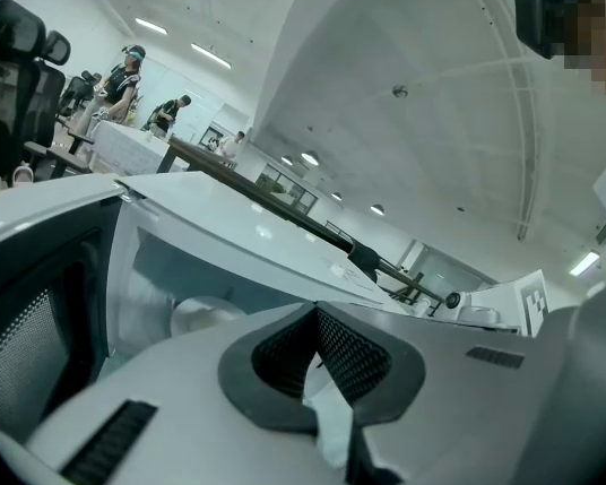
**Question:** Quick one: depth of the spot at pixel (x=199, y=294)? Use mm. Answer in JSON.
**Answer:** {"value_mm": 321}

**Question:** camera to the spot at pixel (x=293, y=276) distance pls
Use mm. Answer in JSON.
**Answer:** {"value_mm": 174}

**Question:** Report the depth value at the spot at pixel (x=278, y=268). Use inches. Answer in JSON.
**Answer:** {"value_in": 6.5}

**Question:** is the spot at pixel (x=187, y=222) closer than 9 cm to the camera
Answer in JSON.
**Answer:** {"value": false}

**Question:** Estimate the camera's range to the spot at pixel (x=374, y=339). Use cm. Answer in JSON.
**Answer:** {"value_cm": 6.9}

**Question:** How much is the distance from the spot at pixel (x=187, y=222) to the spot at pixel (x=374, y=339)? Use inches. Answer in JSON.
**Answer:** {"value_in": 5.8}

